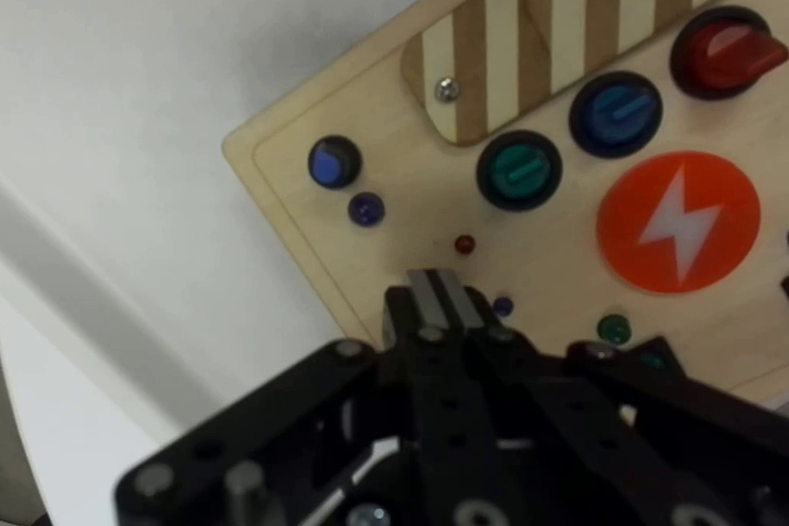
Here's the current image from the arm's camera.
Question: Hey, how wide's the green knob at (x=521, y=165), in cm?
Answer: 1.6cm

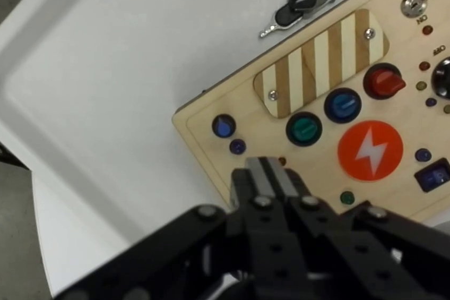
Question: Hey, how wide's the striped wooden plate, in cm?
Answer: 3.2cm

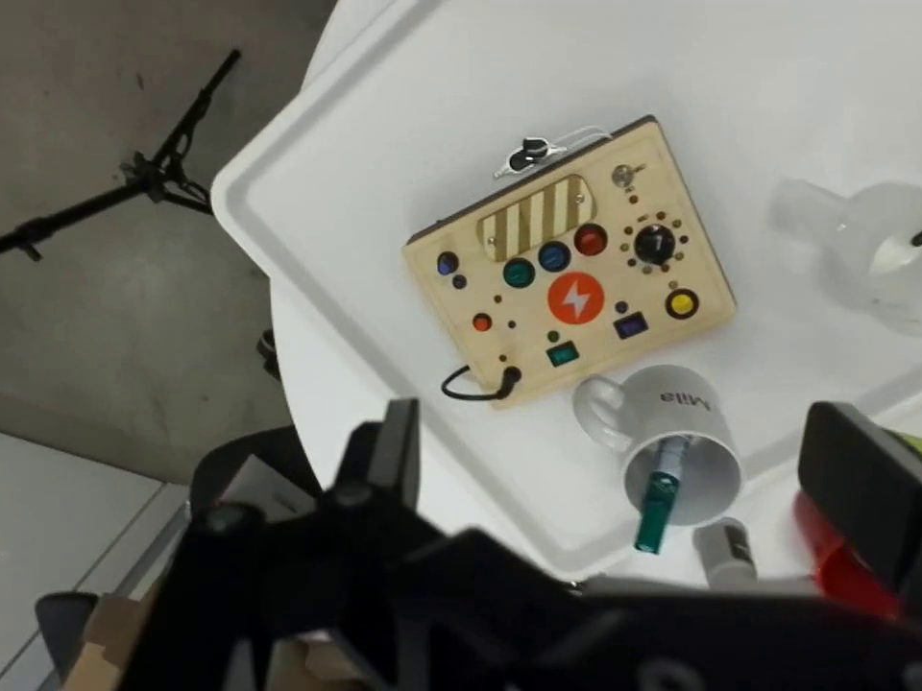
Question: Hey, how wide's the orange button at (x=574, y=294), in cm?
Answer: 4.0cm

